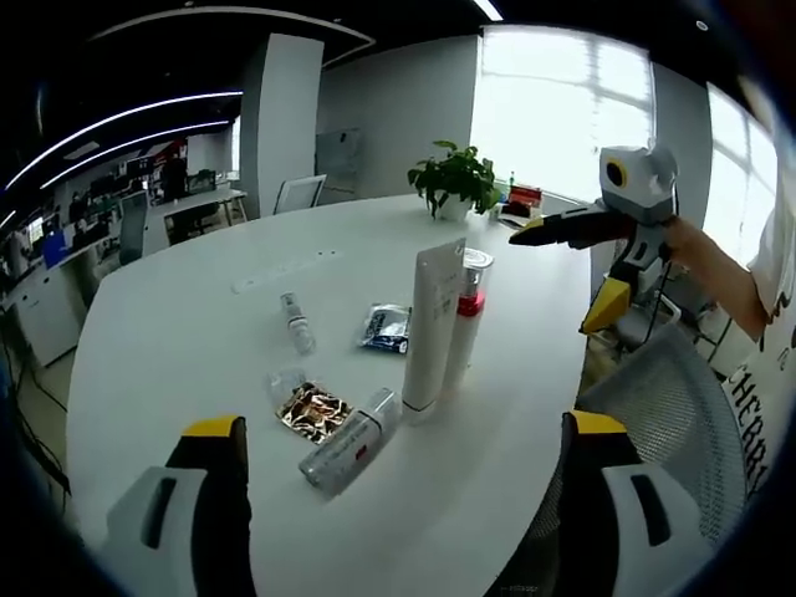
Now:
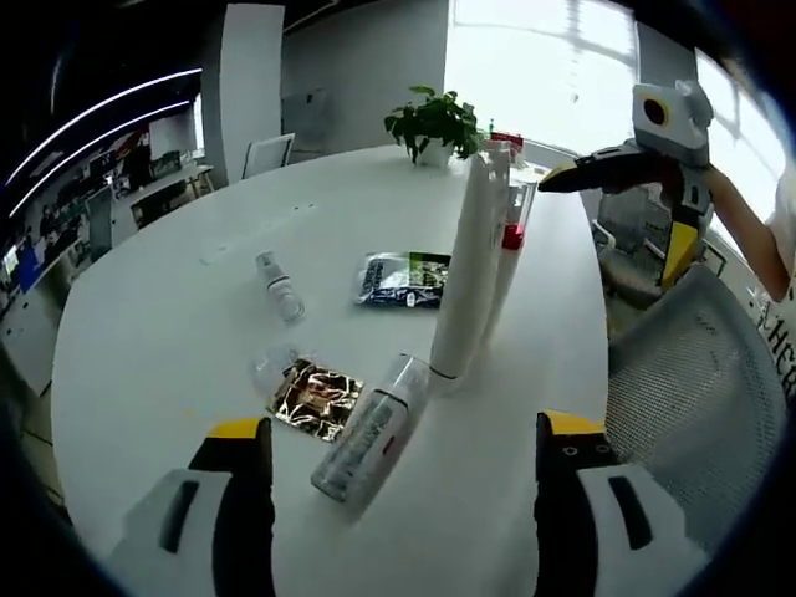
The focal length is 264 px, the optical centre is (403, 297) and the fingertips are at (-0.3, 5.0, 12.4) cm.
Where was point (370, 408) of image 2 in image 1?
[351, 423]
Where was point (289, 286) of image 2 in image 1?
[305, 325]
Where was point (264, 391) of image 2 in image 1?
[275, 401]
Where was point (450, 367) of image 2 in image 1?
[417, 401]
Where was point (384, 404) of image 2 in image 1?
[364, 423]
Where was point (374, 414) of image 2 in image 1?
[355, 428]
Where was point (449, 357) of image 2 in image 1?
[415, 393]
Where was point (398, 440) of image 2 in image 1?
[370, 452]
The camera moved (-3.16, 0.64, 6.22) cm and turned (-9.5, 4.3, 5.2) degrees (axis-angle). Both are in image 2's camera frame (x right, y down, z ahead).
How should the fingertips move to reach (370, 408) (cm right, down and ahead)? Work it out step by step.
Same point in image 1: (351, 423)
Lens distortion: too large to triangulate
Depth by eye ≈ 16.5 cm
Right of the camera ≈ -2.3 cm
Down from the camera ≈ 7.4 cm
Offset = (right, down, depth) − fingertips = (-2.3, 7.4, 16.5) − (-0.3, 5.0, 12.4) = (-2.0, 2.4, 4.1) cm
Would closing now pinch that exact spot? no
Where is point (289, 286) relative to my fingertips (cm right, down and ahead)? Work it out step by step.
Same point in image 1: (305, 325)
Lens distortion: small
Corrected for the turn = (305, 325) rotated by (9.5, -4.3, -5.2) degrees = (284, 291)
Parallax in x = 284 − 289 = -5 px, too small to triangulate
Depth by eye ≈ 27.2 cm
Right of the camera ≈ -12.7 cm
Down from the camera ≈ -1.2 cm
Offset = (right, down, depth) − fingertips = (-12.7, -1.2, 27.2) − (-0.3, 5.0, 12.4) = (-12.4, -6.2, 14.8) cm
Would closing now pinch that exact spot? no
